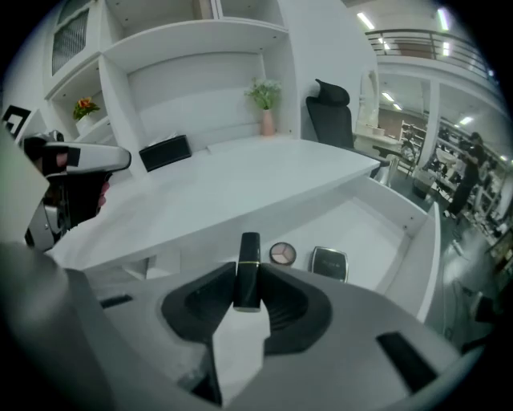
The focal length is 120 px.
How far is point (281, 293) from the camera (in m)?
0.078
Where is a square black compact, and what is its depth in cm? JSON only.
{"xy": [329, 262], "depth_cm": 17.4}
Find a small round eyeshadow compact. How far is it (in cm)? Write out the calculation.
Pixel: (283, 254)
Edge pixels: (269, 251), (296, 255)
Size in the image = sqrt((296 - 269)**2 + (255 - 251)**2) = 27 px
Actual size ~ 4.9 cm
Depth = focal length * actual size / size in the image = 120 * 4.9 / 27 = 21.8 cm
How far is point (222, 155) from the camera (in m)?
0.397
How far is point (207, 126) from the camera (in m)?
0.540
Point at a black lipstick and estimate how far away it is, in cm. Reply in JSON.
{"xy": [248, 270], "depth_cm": 10.7}
